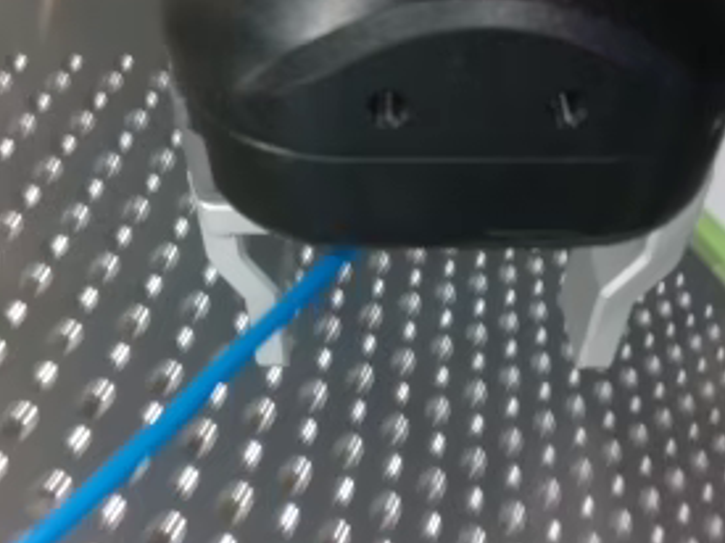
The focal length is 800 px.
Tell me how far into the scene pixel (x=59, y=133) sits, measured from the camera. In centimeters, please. 26.6 cm from the camera.
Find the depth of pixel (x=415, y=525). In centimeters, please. Looks like 22.5 cm.
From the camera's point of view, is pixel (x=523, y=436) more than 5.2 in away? yes
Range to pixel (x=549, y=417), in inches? Pixel (x=549, y=417) sits about 11.0 in away.
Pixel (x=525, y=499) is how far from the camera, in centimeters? 25.0 cm or so.
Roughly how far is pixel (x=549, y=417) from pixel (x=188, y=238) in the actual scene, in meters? approx 0.139 m
